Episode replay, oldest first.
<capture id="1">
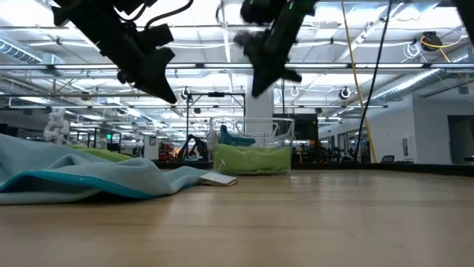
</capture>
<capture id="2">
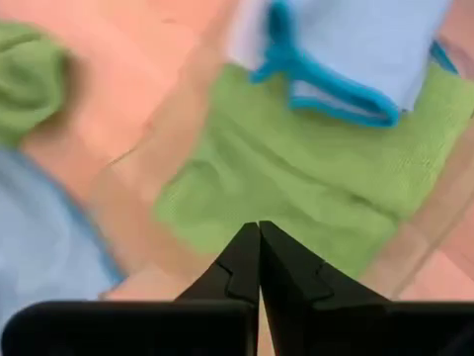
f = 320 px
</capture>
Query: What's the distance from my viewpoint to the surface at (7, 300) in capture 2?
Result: Roughly 29.1cm
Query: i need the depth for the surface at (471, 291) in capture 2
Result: Roughly 22.8cm
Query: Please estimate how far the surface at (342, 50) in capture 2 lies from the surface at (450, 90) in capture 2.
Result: Roughly 7.2cm
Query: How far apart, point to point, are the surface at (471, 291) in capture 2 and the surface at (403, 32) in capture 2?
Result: Roughly 18.4cm
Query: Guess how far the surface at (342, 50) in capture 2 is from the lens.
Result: Roughly 16.0cm
